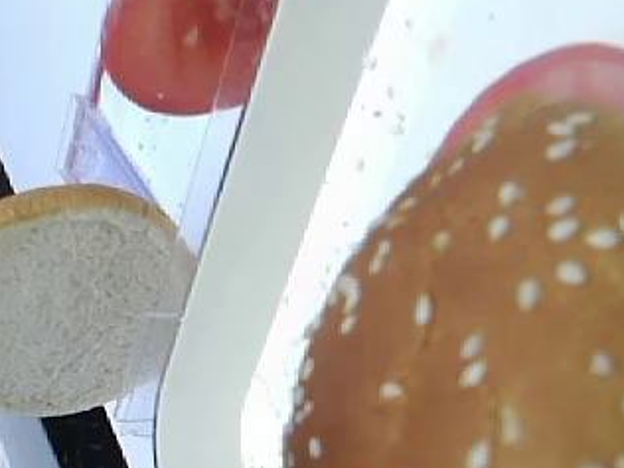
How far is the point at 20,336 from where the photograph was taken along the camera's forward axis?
28.2cm

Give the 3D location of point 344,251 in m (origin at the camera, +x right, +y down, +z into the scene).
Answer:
(0.008, 0.004, 0.242)

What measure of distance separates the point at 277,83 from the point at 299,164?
2.2cm

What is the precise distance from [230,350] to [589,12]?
136 millimetres

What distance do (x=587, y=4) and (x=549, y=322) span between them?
0.335ft

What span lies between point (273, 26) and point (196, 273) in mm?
70

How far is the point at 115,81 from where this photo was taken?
25.4 cm

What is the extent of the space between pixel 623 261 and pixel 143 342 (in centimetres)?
20.0

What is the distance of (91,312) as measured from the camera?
0.948 ft

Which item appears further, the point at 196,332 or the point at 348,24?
the point at 196,332

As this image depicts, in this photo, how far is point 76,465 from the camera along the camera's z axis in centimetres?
42.5

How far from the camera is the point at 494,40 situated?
0.660 feet

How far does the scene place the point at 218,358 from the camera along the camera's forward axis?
0.888 ft

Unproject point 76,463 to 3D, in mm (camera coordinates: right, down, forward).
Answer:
(-106, 103, 425)

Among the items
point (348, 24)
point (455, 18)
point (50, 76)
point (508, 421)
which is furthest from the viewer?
point (50, 76)

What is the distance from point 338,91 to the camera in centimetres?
24.1

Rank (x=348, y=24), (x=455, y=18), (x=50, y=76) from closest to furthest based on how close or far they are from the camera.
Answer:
(x=455, y=18) → (x=348, y=24) → (x=50, y=76)

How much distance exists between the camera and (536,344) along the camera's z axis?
0.096 meters

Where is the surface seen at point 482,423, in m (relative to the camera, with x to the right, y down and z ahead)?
(0.016, 0.018, 0.094)

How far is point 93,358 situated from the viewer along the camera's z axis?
11.79 inches

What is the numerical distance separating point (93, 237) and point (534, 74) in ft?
0.505

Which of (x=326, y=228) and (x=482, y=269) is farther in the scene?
(x=326, y=228)
